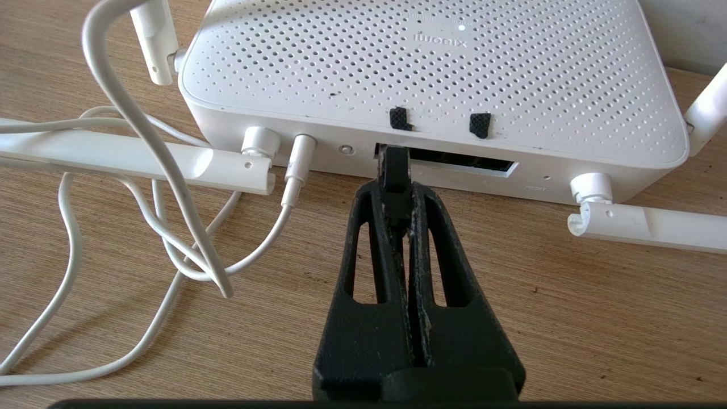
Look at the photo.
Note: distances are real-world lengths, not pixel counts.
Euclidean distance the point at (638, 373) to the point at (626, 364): 4 millimeters
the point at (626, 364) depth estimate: 132 millimeters
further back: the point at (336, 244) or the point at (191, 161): The point at (336, 244)
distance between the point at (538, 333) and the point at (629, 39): 122 millimeters
